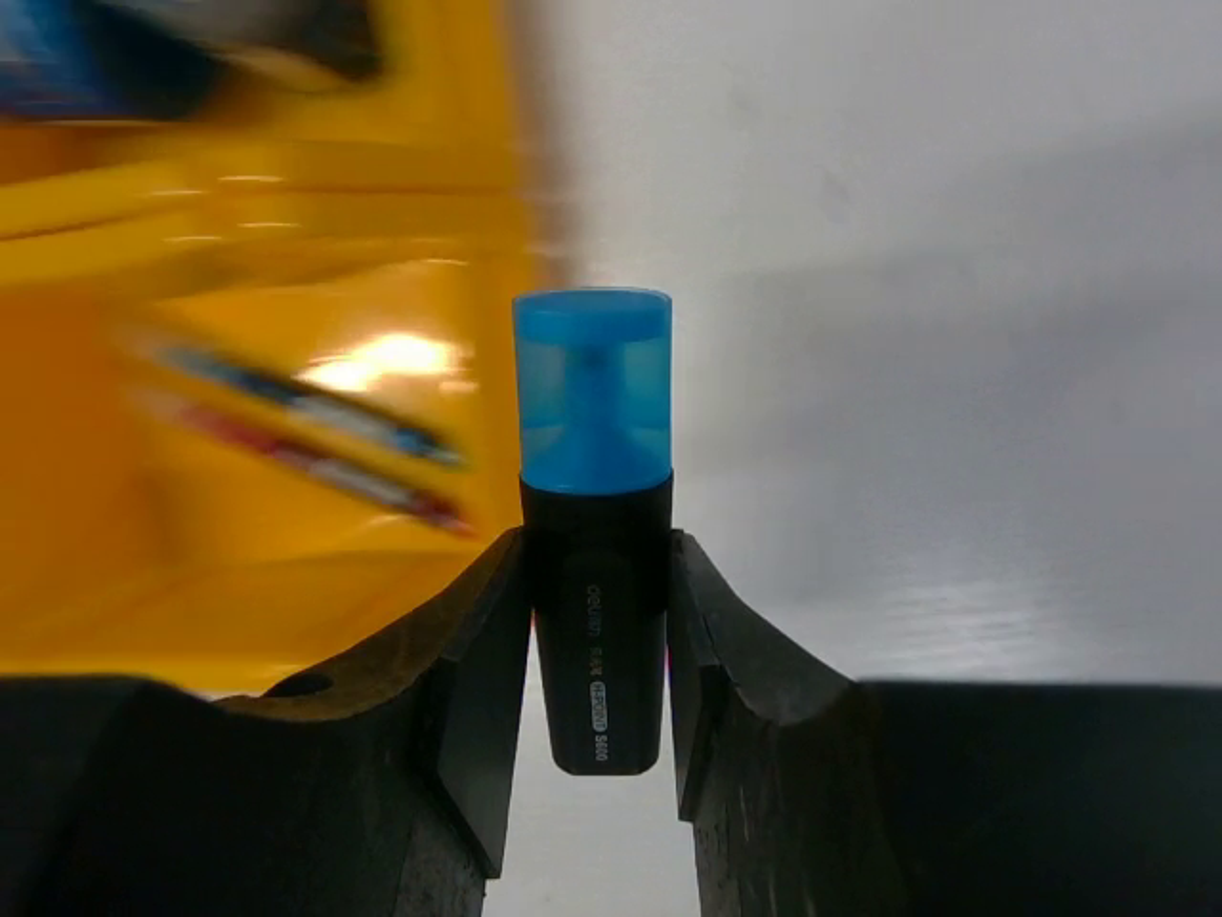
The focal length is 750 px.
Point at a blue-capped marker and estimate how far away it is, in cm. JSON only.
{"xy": [596, 497], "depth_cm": 12.0}
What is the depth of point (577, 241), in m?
0.228
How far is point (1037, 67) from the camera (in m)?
0.198
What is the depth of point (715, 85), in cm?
21.3
